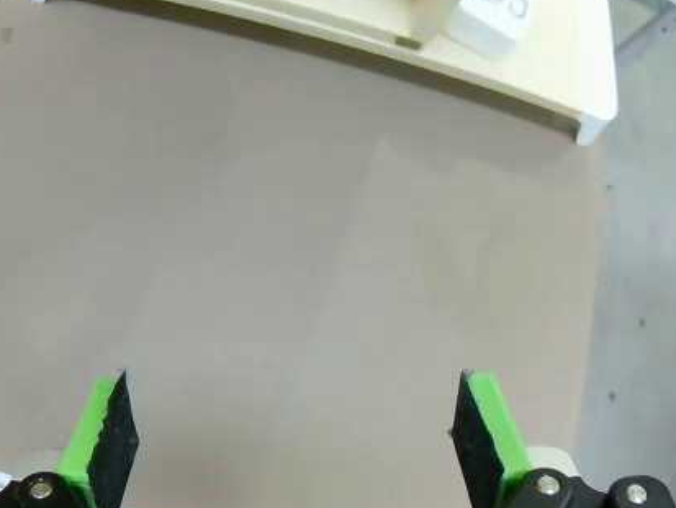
Less than 61 cm between the lens and pixel (61,287)?
(A) No
(B) Yes
(B)

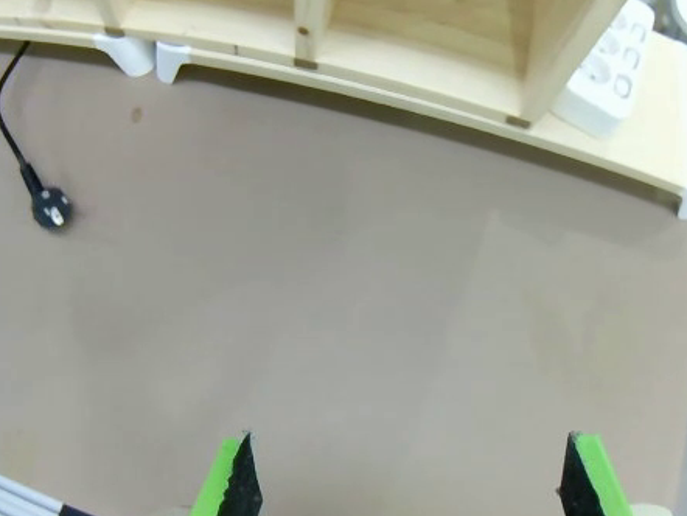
Less than 20 cm between the lens and pixel (557,339)?
(A) Yes
(B) No
(B)

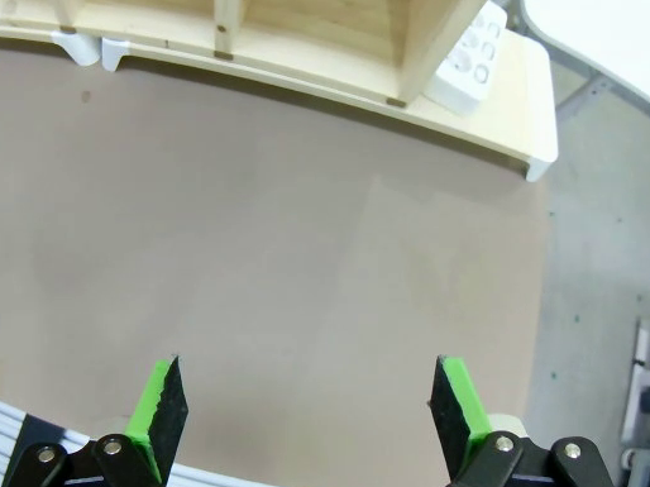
Less than 110 cm between the lens and pixel (101,128)?
(A) No
(B) Yes
(B)

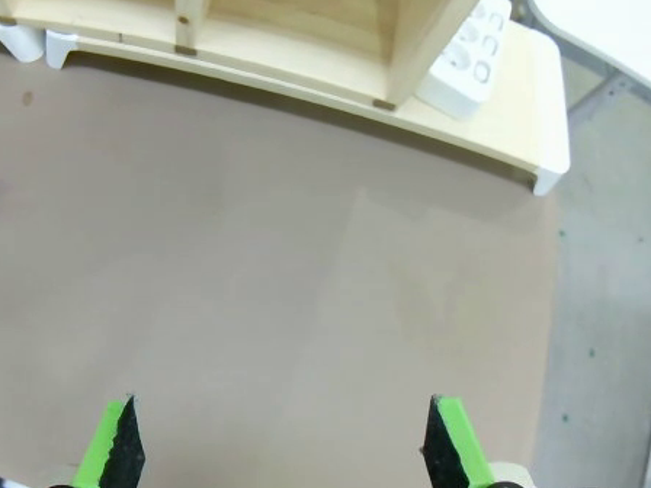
Less than 22 cm between the lens and pixel (414,241)?
(A) No
(B) Yes
(A)

